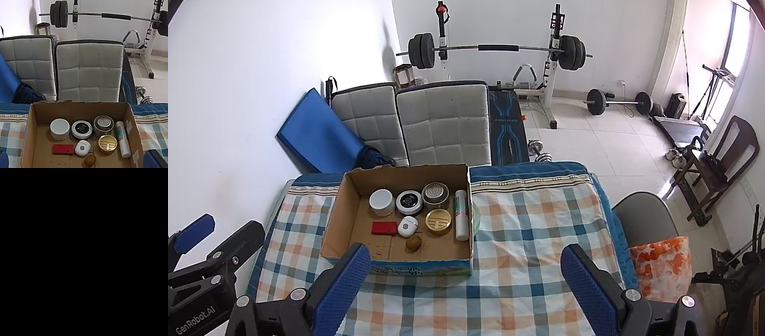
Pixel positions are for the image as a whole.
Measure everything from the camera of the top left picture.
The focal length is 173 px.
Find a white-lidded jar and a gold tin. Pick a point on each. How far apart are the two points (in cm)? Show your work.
White-lidded jar: at (60, 129), depth ≈ 57.8 cm
Gold tin: at (108, 143), depth ≈ 55.0 cm
Offset across the image ≈ 16.6 cm
Depth offset = 57.8 − 55.0 = 2.8 cm
Total distance = √(offset across the image² + depth offset²) = √(16.6² + 2.8²) = 16.8 cm
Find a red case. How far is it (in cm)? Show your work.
Location: (63, 149)
Edges: (51, 149), (74, 149)
Size in pixels = 74 − 51 = 23 px
Physical size ≈ 7.4 cm
Depth = focal length × physical size ÷ size in pixels = 173 × 7.4 ÷ 23 = 55.7 cm
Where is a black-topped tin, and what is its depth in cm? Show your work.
Location: (81, 129)
Edges: (71, 130), (92, 130)
Size in pixels = 92 − 71 = 21 px
Physical size ≈ 7.4 cm
Depth = focal length × physical size ÷ size in pixels = 173 × 7.4 ÷ 21 = 61.0 cm
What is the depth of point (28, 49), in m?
1.032
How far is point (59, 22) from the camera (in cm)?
175.9
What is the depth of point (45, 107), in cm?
58.5
